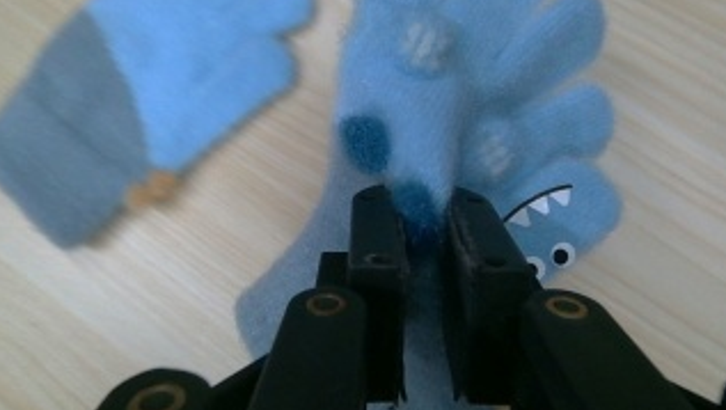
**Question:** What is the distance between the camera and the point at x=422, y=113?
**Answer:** roughly 87 millimeters

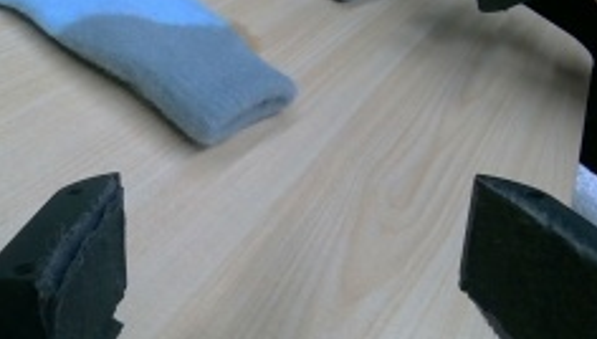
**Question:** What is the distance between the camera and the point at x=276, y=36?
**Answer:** roughly 260 millimeters

